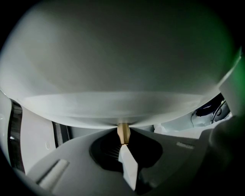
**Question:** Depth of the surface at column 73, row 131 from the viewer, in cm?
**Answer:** 57.9 centimetres

